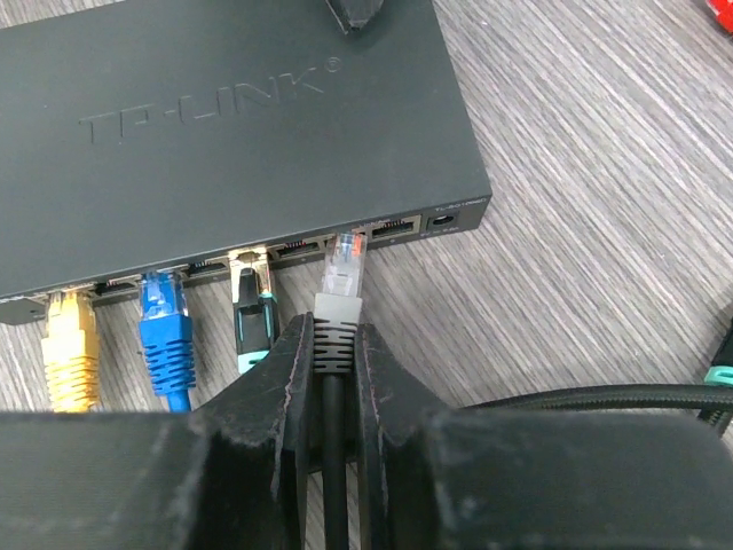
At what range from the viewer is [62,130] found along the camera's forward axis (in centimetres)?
15.4

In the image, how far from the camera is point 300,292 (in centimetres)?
16.0

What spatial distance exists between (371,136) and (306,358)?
72mm

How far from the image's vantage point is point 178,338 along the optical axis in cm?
13.9

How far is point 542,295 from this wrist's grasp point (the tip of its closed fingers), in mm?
65

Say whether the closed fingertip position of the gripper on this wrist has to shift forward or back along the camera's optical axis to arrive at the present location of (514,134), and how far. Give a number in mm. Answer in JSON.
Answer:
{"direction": "forward", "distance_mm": 23}

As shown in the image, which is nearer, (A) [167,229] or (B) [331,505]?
(B) [331,505]

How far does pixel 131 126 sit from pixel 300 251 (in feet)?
0.22

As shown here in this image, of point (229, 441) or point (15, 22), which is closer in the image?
point (229, 441)

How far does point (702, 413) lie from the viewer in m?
0.14

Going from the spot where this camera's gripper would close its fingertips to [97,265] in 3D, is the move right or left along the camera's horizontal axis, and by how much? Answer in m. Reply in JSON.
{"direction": "left", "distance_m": 0.069}

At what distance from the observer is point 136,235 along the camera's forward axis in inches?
5.63

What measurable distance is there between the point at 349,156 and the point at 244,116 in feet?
0.12

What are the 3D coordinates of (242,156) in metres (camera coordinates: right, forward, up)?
(-0.038, 0.148, 0.036)

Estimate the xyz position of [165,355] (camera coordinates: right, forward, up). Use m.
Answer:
(-0.058, 0.139, -0.023)

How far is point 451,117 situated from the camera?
149 mm

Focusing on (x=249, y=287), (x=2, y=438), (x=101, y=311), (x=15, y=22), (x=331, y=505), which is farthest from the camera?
(x=15, y=22)

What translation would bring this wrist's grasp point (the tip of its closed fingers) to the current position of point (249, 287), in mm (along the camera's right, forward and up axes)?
(-24, -10, 14)

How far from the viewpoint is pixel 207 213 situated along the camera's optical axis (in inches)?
5.65

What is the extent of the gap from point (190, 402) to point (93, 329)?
38 mm

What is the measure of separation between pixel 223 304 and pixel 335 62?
85mm

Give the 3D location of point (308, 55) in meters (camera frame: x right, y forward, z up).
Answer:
(-0.019, 0.156, 0.070)

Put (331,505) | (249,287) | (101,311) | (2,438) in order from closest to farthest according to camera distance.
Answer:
(2,438)
(331,505)
(249,287)
(101,311)

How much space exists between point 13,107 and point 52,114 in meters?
0.01

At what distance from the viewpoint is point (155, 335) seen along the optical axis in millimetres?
139

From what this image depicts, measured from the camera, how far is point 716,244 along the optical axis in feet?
0.52

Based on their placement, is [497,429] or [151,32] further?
[151,32]
